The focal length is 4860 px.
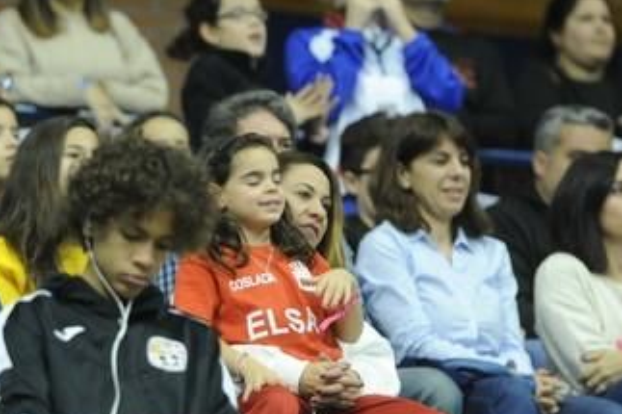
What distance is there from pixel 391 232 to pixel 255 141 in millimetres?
1270

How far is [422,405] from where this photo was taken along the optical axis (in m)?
11.8

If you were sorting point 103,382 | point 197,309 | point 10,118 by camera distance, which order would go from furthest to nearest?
point 10,118
point 197,309
point 103,382

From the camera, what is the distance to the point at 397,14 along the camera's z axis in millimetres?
15835

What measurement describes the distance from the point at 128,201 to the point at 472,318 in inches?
147

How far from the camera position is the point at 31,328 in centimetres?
934

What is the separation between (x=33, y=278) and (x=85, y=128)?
120 centimetres

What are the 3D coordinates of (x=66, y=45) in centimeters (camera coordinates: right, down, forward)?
(-79, -52, 1574)

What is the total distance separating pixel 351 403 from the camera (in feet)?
37.5

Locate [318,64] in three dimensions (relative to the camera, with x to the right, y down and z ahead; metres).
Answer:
(0.02, -0.46, 15.68)

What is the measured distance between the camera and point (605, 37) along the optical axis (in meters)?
17.1

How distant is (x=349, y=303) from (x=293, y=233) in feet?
1.41

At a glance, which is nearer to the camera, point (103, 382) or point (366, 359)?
point (103, 382)

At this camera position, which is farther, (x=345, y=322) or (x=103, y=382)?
(x=345, y=322)

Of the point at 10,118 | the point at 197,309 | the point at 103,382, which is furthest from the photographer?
the point at 10,118

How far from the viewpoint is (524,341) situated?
14.0 meters

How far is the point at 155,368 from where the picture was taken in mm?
9473

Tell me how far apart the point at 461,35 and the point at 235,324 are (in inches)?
223

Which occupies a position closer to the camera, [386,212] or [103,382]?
[103,382]

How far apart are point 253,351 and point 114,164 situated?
1854 mm

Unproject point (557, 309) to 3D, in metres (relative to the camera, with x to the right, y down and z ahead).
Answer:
(0.69, 0.29, 13.69)

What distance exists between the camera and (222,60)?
1565 centimetres

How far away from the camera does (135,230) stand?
950cm
